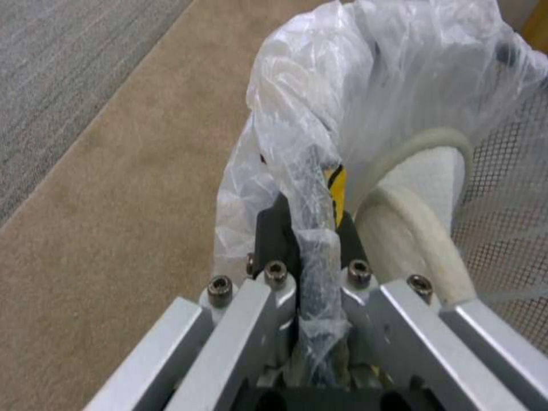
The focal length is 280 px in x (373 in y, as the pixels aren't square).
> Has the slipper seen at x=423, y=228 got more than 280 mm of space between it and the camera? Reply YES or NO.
NO.
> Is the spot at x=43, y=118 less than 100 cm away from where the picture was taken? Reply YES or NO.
YES.
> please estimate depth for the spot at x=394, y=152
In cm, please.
15.7 cm.
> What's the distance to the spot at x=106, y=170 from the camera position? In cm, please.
50.6 cm.
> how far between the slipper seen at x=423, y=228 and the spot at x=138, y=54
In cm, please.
75.2 cm.
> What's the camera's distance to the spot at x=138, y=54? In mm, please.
695 mm.
